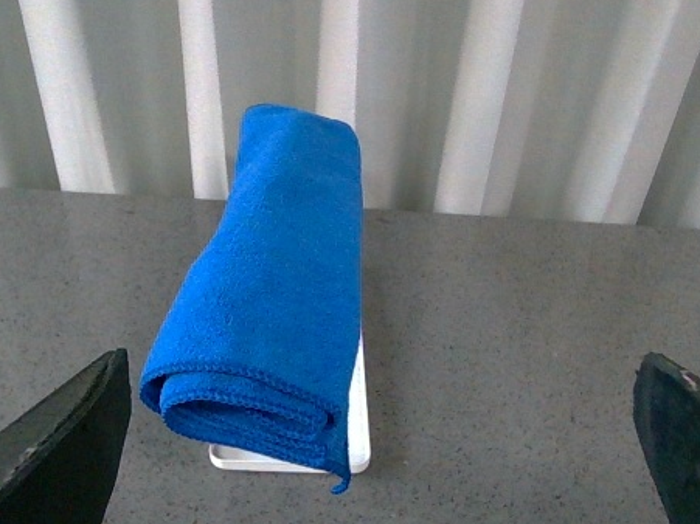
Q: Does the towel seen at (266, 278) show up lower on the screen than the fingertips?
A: no
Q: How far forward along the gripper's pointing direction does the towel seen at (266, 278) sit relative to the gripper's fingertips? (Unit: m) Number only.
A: 0.201
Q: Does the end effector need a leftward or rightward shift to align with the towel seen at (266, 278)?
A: left
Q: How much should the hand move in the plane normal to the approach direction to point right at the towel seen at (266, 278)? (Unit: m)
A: 0.038 to the left; 0.111 down
